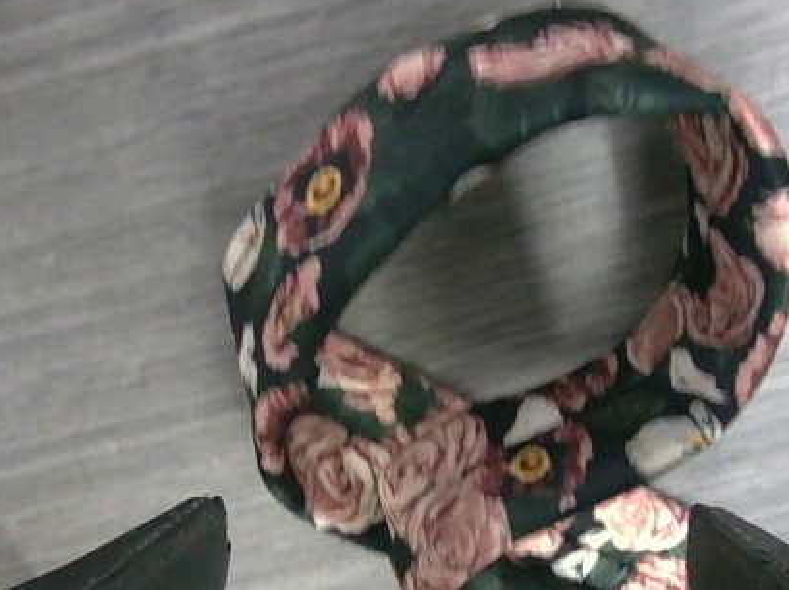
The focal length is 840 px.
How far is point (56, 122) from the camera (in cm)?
13.5
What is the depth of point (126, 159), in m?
0.14
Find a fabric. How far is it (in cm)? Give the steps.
Location: (489, 488)
Opposite edges: (237, 345), (739, 410)
Size in the image = sqrt((739 - 237)^2 + (410 - 345)^2) = 506 px
Physical size: about 8.0 cm
Distance = focal length * physical size / size in the image = 840 * 8.0 / 506 = 13.3 cm
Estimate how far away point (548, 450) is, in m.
0.14
